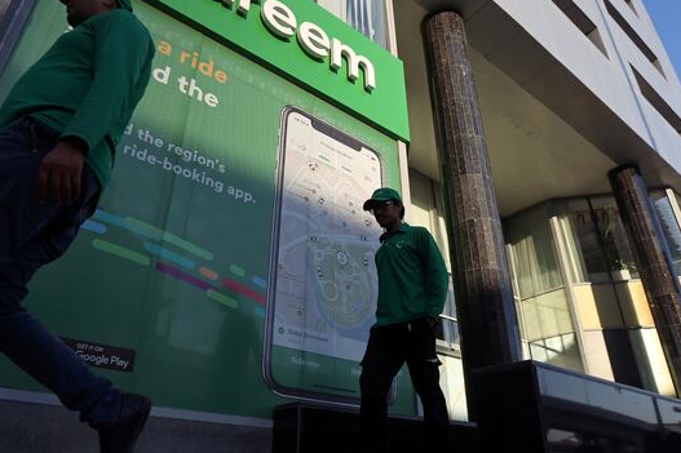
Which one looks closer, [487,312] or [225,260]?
[225,260]

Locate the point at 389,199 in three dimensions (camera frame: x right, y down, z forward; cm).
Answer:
(32, -18, 333)

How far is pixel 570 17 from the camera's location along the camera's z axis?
452 inches

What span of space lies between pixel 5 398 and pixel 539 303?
511 inches

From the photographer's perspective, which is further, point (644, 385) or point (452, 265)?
point (644, 385)

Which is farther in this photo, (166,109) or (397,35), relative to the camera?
(397,35)

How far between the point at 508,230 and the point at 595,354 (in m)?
4.26

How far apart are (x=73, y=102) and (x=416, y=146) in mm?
10412

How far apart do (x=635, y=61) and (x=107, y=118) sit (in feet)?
51.0

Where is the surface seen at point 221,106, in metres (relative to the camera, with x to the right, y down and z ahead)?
(-0.91, -0.91, 3.72)

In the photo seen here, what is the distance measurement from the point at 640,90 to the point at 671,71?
5680mm

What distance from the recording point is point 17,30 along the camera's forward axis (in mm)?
2888

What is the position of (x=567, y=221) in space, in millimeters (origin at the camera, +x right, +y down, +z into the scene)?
(6003, -119, 13380)

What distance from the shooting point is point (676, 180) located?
1222cm

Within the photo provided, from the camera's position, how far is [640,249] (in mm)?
10608

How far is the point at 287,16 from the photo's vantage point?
15.0 ft

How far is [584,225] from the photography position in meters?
13.3

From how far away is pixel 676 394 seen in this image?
32.0ft

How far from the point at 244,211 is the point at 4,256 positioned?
7.07ft

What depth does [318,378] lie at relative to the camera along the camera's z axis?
350 centimetres

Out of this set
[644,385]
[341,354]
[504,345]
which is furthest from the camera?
[644,385]

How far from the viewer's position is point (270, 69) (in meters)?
4.26

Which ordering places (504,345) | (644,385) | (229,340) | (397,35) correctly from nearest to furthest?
(229,340)
(504,345)
(397,35)
(644,385)
